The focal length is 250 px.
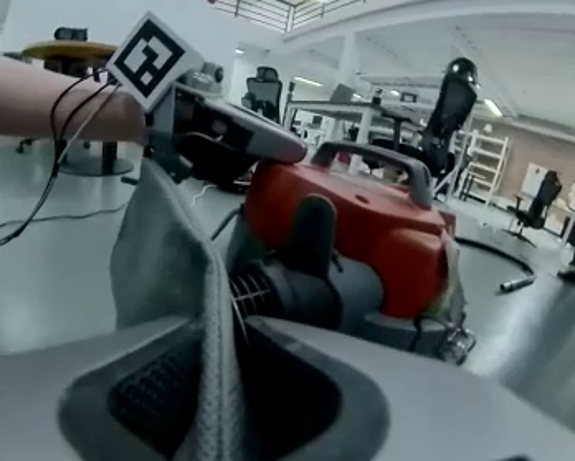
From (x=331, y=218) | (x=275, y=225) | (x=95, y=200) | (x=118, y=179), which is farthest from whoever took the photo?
(x=118, y=179)

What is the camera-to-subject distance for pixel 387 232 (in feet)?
0.603

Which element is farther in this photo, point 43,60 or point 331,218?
point 43,60

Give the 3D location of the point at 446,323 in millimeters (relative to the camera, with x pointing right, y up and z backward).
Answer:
(138, -80, -204)

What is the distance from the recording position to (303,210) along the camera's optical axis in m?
0.155

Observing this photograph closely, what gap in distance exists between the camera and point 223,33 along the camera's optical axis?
141.76 inches

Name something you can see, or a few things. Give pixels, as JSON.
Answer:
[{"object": "grey dust bag", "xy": [213, 427]}]

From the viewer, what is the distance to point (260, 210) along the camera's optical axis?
0.767 feet

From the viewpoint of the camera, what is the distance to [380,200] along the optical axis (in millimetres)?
208

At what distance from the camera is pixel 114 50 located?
0.830m

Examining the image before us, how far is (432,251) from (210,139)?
0.672ft

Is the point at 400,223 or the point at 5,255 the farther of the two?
the point at 5,255

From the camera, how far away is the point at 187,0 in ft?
9.107

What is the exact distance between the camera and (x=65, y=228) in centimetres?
71.0

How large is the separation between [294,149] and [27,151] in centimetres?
240.5

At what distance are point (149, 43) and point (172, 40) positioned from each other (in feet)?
0.070

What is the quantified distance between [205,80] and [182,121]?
0.047 m

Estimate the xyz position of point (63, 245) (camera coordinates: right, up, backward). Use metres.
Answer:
(-0.749, -0.077, -0.638)
